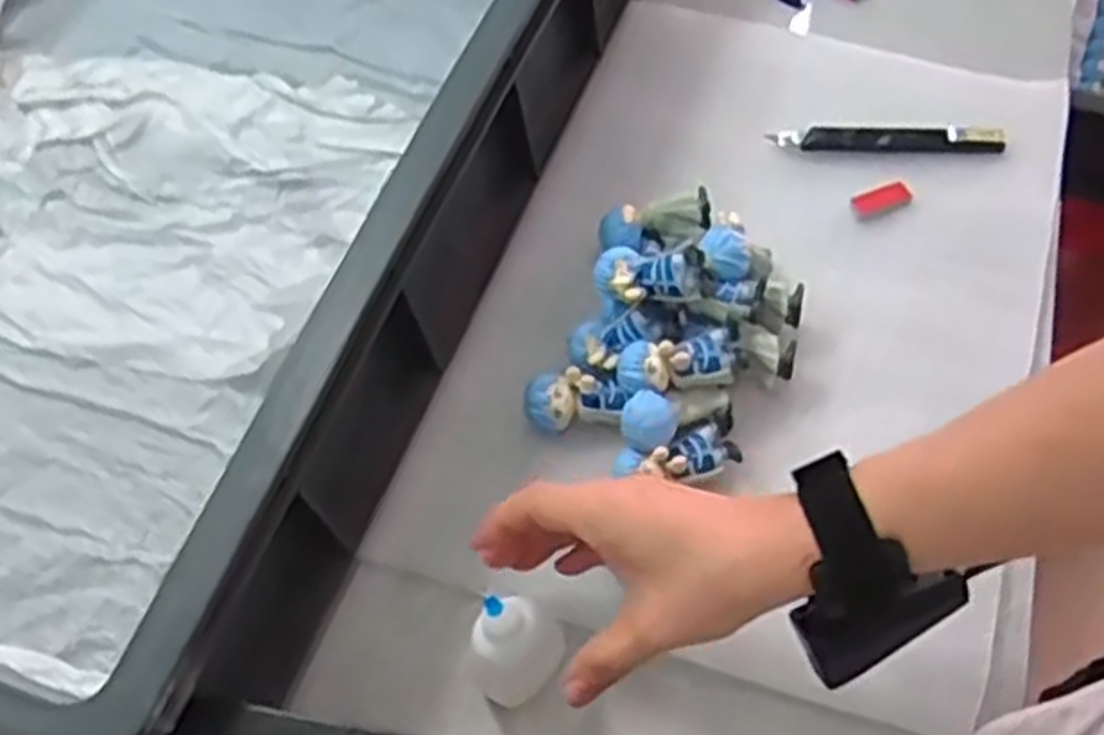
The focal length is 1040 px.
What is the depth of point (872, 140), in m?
0.625
